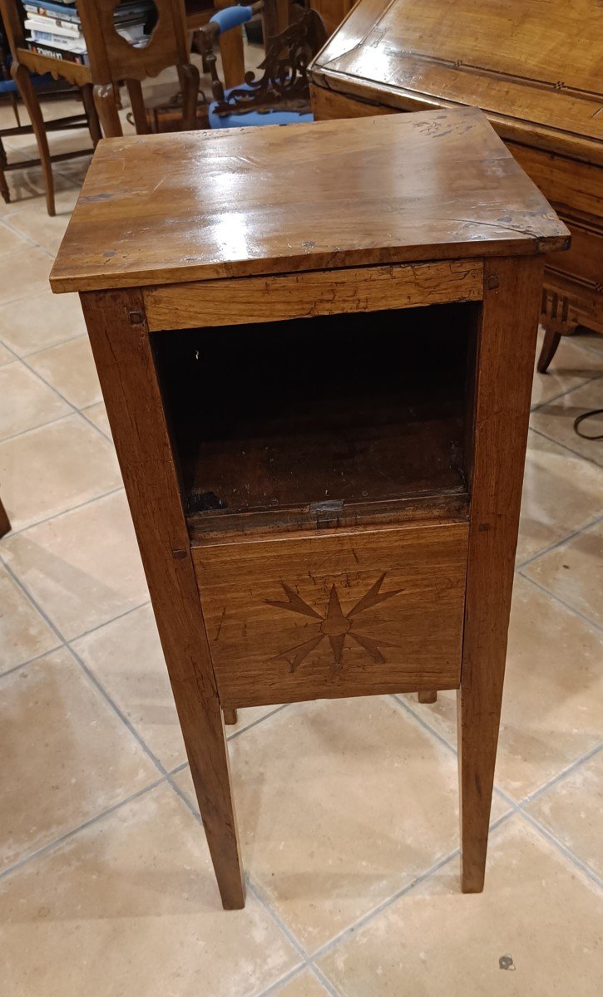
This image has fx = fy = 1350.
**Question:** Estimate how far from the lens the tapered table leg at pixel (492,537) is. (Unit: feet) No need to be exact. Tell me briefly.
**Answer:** About 4 ft.

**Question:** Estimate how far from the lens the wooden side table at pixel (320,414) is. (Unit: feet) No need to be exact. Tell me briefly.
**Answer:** About 5 ft.

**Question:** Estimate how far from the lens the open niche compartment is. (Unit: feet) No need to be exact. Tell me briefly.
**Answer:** About 5 ft.

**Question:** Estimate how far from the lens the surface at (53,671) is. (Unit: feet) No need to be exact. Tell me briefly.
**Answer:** About 7 ft.

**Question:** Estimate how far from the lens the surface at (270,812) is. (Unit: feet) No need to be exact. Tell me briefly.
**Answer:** About 6 ft.

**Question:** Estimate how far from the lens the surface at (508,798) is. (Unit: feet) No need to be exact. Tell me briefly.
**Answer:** About 6 ft.

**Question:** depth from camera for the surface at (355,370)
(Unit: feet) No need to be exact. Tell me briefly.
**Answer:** It's roughly 5 ft from the lens.

